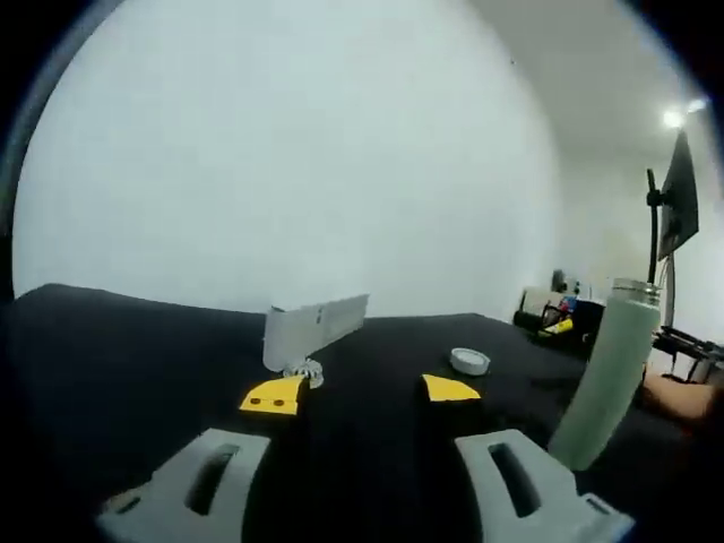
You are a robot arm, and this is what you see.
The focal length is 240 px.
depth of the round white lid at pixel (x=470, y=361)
29 centimetres

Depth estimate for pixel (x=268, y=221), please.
37 centimetres

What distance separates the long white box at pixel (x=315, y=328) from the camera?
27 centimetres

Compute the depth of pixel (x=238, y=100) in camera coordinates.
28 centimetres

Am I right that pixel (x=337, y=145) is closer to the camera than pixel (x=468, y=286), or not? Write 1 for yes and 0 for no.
1

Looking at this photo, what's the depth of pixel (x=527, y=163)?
95 centimetres

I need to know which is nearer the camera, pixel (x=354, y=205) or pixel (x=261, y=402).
Pixel (x=261, y=402)

